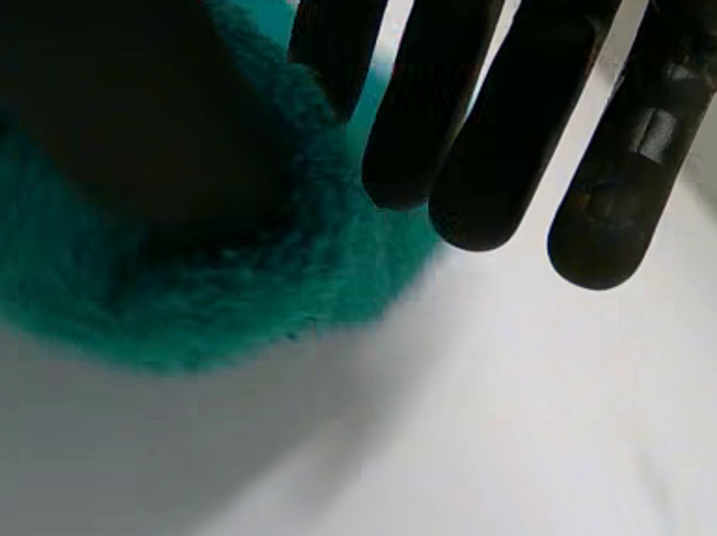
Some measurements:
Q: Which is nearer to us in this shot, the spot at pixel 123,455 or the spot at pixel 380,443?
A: spot at pixel 123,455
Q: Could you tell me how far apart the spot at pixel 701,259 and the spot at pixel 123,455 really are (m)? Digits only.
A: 0.450
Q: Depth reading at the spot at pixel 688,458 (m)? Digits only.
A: 0.309
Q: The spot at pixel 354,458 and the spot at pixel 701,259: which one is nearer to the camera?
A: spot at pixel 354,458
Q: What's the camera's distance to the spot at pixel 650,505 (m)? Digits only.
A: 0.268
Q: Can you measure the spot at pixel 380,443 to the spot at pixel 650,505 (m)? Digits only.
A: 0.131
